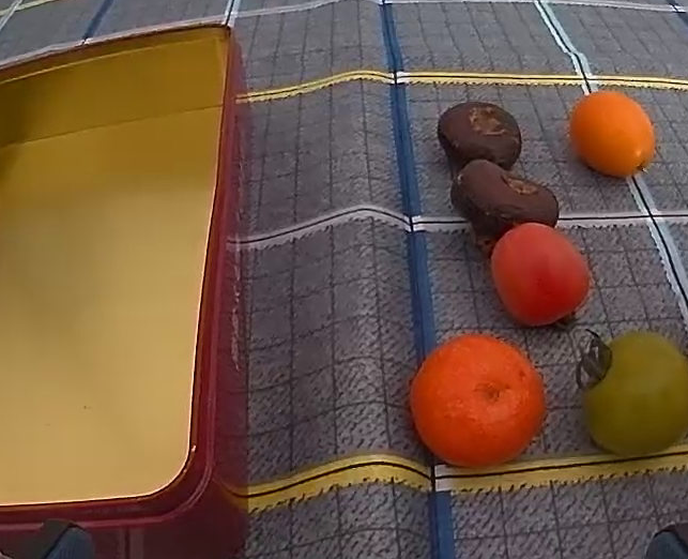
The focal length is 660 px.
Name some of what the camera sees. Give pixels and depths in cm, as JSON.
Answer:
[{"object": "green tomato", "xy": [639, 391], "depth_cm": 17.1}]

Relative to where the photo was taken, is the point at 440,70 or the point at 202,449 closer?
the point at 202,449

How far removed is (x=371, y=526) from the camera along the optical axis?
6.64 inches

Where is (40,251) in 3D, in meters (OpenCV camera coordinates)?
(-0.136, -0.015, 0.273)

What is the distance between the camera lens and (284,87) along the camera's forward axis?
1.121ft

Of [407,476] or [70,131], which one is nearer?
[407,476]

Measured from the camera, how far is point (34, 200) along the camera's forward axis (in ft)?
0.972

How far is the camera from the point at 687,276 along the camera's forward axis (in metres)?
0.236

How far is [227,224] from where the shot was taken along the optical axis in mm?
211

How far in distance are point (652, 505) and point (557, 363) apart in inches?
2.33

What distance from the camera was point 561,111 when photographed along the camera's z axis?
313mm

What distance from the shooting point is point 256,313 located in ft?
0.793

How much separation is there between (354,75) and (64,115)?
0.156m

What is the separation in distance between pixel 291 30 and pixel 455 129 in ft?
0.554

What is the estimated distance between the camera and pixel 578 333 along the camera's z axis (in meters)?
0.223

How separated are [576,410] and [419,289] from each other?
7.4cm

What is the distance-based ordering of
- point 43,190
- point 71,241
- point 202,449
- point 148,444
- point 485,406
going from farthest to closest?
point 43,190
point 71,241
point 148,444
point 485,406
point 202,449

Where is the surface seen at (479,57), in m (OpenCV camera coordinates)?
(0.074, -0.124, 0.345)
